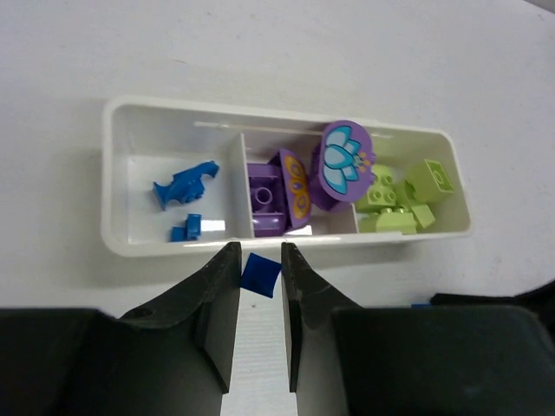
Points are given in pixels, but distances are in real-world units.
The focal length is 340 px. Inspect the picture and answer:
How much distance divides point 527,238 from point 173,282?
0.410 m

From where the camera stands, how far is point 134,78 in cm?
27.5

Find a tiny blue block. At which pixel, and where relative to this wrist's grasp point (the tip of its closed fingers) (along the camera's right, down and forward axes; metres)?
(186, 229), offset (-0.060, -0.005, 0.090)

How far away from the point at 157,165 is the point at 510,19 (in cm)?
60.5

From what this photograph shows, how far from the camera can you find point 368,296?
0.300m

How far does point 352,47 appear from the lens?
0.381 meters

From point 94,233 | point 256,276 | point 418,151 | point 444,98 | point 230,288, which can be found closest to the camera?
point 230,288

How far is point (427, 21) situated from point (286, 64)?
0.816 feet

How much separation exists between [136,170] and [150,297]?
0.308 ft

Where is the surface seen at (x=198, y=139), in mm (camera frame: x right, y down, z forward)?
(-60, -54, 249)

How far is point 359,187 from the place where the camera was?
0.238m

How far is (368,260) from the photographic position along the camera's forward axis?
0.310 m

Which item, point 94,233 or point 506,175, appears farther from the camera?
point 506,175

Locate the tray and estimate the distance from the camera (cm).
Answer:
[260,111], 23.7 cm

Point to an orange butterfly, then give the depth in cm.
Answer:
(295,186), 25.7 cm

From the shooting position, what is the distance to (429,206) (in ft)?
1.046

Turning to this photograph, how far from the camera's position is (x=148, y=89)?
27.6cm

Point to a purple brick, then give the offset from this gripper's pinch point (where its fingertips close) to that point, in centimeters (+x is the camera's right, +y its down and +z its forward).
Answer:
(266, 201), offset (-0.4, -2.5, 11.2)

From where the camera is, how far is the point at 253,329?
25.5 cm

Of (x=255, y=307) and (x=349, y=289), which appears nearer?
(x=255, y=307)

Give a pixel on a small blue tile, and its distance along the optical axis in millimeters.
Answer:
(259,275), 135 millimeters

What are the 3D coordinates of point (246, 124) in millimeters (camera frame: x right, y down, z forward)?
(-24, -63, 243)
